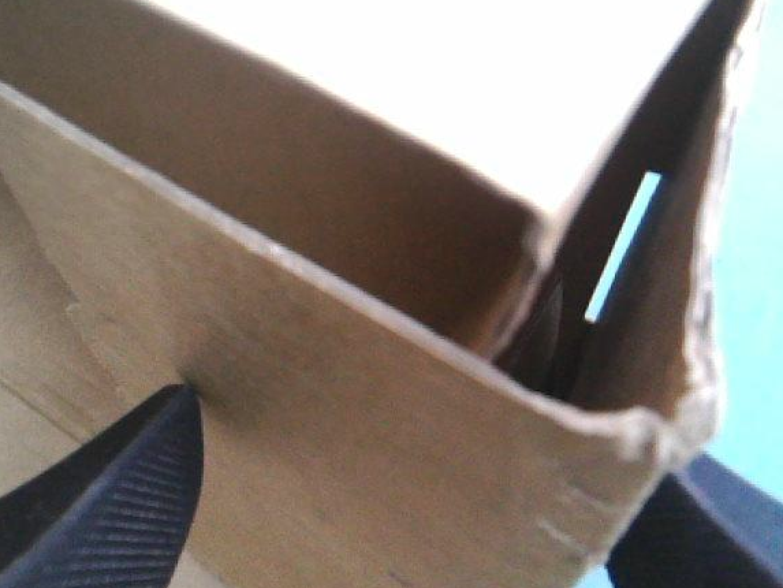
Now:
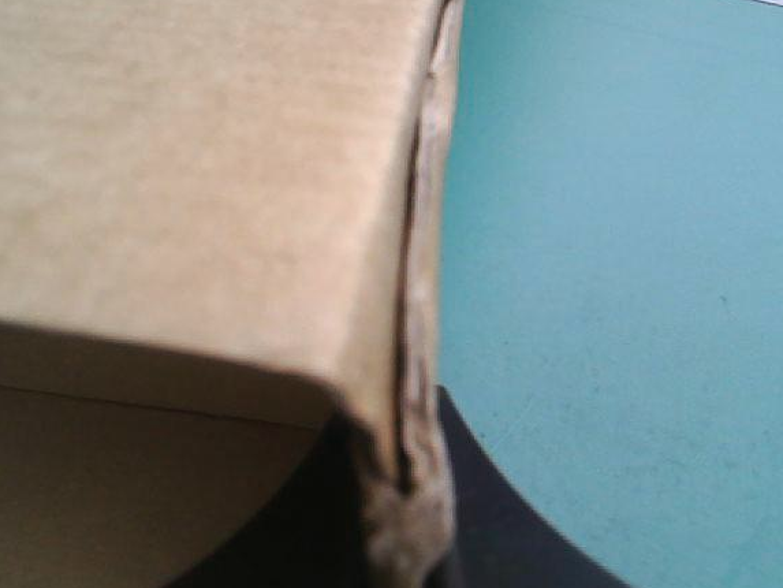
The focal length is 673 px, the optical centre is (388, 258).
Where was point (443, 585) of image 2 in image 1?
on the gripper
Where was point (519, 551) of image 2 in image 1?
on the gripper
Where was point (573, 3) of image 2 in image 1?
out of view
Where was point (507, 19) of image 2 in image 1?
out of view
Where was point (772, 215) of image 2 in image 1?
out of view
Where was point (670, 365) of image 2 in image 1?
out of view
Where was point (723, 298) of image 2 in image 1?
out of view
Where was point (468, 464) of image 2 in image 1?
on the gripper
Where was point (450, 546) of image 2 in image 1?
on the gripper
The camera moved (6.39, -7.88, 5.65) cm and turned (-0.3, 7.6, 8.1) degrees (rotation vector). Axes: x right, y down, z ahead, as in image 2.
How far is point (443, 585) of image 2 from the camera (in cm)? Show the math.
Same point in image 1: it moves with the camera, so can't triangulate
Estimated depth ≈ 6.6 cm
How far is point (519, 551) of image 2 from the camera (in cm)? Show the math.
Same point in image 1: it moves with the camera, so can't triangulate
Estimated depth ≈ 7.1 cm
